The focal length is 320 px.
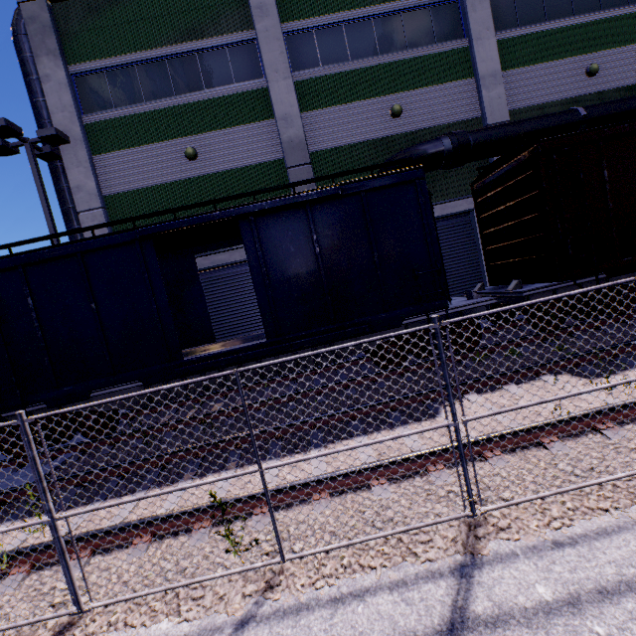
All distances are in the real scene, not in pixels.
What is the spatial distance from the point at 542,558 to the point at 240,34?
54.0 ft

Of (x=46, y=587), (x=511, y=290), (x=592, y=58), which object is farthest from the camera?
(x=592, y=58)

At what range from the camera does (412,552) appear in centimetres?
312

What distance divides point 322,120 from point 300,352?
9.60 metres

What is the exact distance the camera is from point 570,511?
124 inches

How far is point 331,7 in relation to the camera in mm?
12047

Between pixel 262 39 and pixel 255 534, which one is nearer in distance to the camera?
pixel 255 534

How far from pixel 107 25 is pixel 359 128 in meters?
9.96

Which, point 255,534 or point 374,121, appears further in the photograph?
point 374,121

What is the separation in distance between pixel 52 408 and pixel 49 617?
19.0ft

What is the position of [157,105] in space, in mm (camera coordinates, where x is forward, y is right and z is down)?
(11961, -6037, -7980)

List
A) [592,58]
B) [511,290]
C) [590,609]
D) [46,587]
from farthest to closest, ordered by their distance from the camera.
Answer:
[592,58] → [511,290] → [46,587] → [590,609]

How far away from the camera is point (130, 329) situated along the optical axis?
24.5ft

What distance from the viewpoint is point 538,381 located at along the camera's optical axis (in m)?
6.12

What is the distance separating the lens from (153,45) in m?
11.8

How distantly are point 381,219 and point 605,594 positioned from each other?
270 inches

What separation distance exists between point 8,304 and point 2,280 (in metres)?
0.55

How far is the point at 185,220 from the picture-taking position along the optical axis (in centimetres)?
718

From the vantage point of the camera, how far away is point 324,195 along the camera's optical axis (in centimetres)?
730

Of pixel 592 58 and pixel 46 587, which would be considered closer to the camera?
pixel 46 587

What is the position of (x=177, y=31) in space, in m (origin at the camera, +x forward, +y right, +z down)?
(11.83, -5.23, -10.66)

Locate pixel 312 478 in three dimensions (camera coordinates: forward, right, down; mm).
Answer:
(4160, -72, 2100)

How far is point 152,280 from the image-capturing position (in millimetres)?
7406
